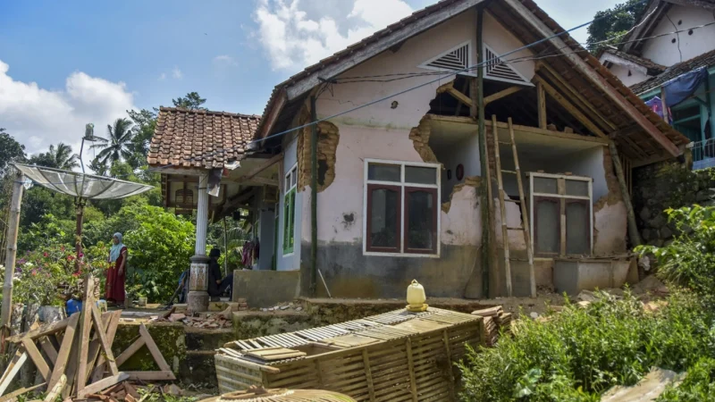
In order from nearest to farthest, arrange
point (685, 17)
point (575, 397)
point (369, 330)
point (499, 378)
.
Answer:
1. point (575, 397)
2. point (499, 378)
3. point (369, 330)
4. point (685, 17)

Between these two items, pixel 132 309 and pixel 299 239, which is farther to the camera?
pixel 132 309

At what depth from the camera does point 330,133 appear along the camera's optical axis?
32.3ft

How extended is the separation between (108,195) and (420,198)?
18.3ft

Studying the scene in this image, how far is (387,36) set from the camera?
948 centimetres

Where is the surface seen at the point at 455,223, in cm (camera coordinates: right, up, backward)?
(176, -41, -1030)

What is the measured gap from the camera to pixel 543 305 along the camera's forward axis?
9391 mm

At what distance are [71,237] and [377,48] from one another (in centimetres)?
2345

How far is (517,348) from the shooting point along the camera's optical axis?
17.2 ft

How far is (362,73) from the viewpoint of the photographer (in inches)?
397

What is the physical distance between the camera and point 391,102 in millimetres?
10219

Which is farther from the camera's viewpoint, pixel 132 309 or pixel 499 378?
pixel 132 309

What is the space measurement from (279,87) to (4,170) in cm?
5268

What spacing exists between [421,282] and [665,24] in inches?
589

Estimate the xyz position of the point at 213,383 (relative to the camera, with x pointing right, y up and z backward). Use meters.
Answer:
(-2.05, -2.59, -8.13)

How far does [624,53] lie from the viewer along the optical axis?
65.3 ft

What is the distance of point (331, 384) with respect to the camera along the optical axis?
212 inches

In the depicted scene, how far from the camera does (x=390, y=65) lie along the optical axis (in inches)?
404

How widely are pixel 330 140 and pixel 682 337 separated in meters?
6.30

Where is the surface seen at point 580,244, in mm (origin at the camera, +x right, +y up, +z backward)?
(4316, -839, -11102)

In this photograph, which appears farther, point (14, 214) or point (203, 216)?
point (203, 216)

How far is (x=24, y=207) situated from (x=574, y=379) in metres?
47.0

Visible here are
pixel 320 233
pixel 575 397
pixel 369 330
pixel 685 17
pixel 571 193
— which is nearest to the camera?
pixel 575 397
